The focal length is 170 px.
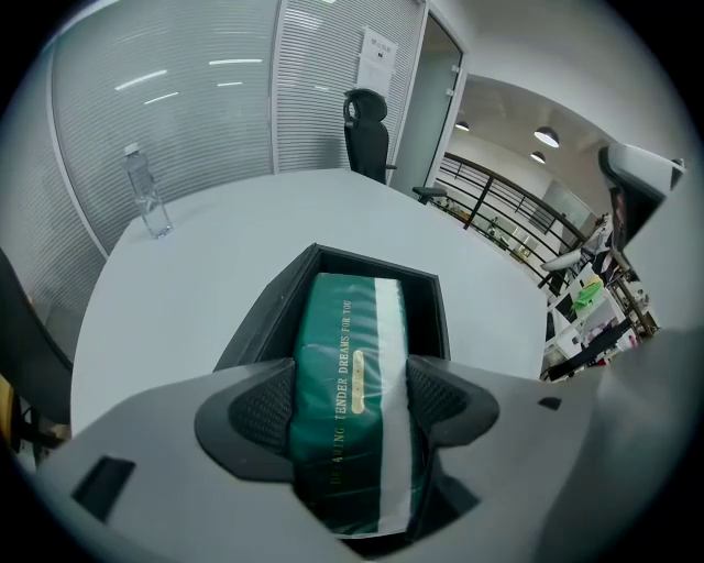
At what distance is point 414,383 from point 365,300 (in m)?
0.055

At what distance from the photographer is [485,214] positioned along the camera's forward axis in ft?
7.520

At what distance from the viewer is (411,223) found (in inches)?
16.45

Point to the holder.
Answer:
[263, 318]

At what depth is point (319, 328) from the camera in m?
0.094

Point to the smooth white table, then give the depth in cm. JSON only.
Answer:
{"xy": [198, 264], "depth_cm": 23.3}

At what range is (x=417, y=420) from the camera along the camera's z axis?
6.7 centimetres

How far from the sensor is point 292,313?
107mm

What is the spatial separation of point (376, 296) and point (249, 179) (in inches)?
29.41

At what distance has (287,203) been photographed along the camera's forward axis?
0.413 meters

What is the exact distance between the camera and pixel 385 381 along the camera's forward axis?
0.077 meters

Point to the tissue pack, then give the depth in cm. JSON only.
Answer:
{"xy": [347, 318], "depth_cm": 9.8}

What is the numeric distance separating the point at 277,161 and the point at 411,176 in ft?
5.771

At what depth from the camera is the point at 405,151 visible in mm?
1596

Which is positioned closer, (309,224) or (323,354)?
(323,354)

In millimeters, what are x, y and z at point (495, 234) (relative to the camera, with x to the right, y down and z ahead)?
(2426, -770, 2184)

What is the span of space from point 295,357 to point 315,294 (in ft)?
0.142

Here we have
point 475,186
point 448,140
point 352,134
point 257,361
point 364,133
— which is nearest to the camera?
point 257,361

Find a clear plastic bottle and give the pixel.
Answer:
(147, 192)

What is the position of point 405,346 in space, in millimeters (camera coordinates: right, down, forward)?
(32, 38, 90)
